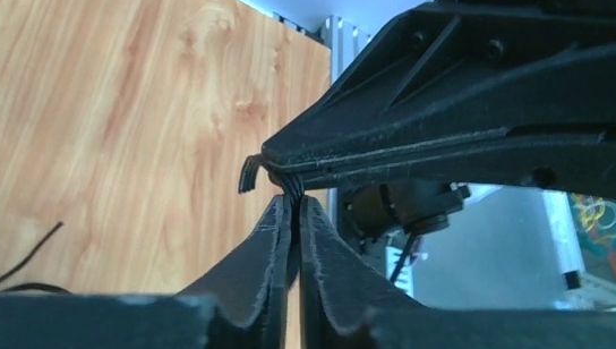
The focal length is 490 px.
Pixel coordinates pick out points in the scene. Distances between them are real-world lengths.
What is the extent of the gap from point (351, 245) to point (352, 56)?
296 mm

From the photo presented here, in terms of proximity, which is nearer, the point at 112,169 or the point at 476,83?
the point at 476,83

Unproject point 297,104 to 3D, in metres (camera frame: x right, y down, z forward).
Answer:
(-0.014, -0.088, 0.613)

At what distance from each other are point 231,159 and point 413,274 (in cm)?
27.7

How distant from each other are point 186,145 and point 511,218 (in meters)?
0.576

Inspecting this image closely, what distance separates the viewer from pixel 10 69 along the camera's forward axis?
409 millimetres

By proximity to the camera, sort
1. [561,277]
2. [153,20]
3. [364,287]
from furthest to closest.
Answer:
[561,277] > [153,20] > [364,287]

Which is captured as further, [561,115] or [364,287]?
[561,115]

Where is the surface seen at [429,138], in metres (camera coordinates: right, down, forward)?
(0.035, -0.011, 0.143)

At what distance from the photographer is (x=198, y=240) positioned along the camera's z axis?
1.520 feet

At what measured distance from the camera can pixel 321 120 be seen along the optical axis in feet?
0.515

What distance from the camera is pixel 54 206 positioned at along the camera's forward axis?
0.395 metres

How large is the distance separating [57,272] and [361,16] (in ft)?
1.795

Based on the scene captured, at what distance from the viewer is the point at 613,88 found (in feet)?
0.410

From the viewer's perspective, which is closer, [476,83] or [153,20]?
[476,83]

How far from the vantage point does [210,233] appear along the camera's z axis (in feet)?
1.551

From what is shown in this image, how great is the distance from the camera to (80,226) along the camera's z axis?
0.402m

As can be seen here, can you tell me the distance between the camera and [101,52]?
46.8cm

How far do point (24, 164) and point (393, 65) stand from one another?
0.341m

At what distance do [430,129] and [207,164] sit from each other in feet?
1.259

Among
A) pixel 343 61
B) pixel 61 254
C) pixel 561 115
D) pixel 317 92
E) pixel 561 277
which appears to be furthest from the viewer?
pixel 561 277

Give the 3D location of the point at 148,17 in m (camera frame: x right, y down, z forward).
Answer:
(-0.173, -0.170, 0.518)

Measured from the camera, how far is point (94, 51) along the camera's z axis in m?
0.464
